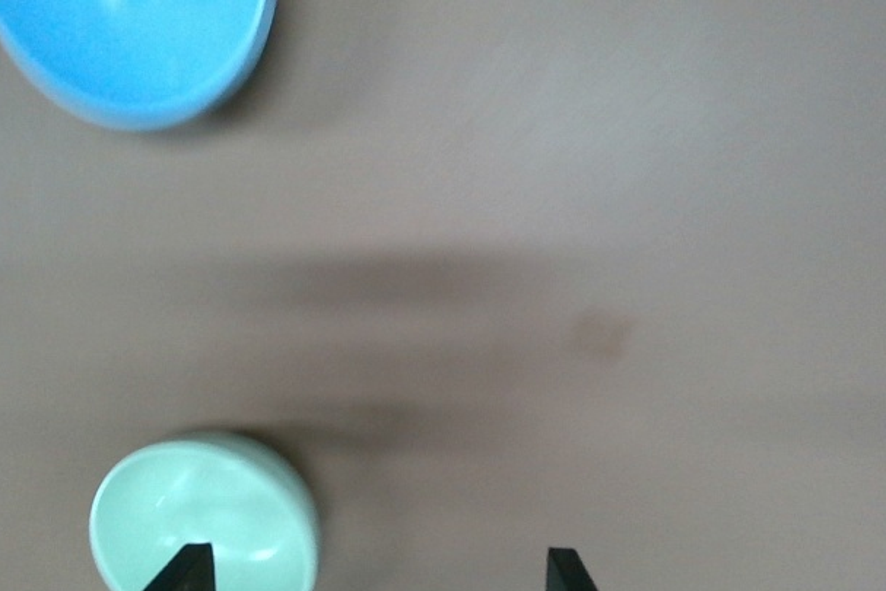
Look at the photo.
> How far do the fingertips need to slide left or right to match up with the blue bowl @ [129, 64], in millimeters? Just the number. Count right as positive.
-133
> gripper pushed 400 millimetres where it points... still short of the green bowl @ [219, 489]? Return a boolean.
false
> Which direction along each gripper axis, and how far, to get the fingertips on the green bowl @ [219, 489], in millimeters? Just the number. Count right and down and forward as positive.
(-115, 48, 186)
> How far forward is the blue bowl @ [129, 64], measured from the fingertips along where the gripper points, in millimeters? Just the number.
137
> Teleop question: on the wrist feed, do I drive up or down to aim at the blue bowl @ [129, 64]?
up
